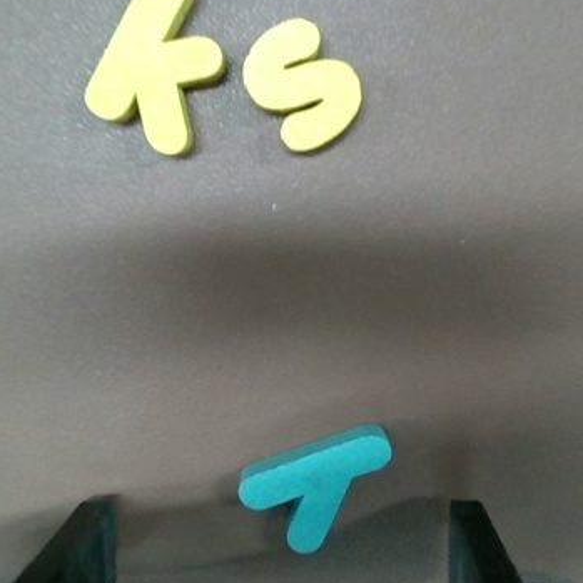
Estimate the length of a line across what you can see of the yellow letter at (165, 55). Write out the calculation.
Real span ≈ 2.1 cm
Edges: (117, 30), (213, 80)
Apparent span = √((213 − 117)² + (80 − 30)²) = 108 px
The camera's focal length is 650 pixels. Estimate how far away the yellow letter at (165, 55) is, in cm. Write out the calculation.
Distance from the camera = focal length × real span ÷ apparent span = 650 × 2.1 ÷ 108 = 12.6 cm
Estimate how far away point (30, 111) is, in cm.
13.4
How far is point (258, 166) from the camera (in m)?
0.139
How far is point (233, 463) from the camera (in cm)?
14.8
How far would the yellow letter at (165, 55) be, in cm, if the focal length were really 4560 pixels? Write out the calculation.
Distance from the camera = focal length × real span ÷ apparent span = 4560 × 2.1 ÷ 108 = 88.7 cm
